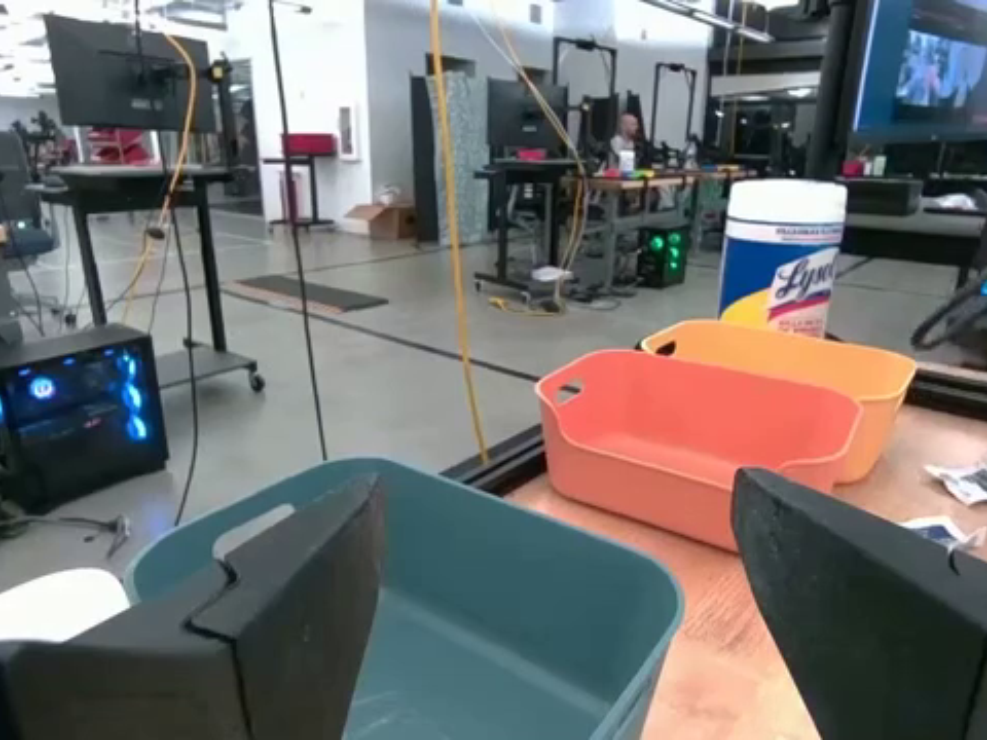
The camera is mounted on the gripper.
The teal bin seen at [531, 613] closer than 10 cm to the fingertips?
Answer: No
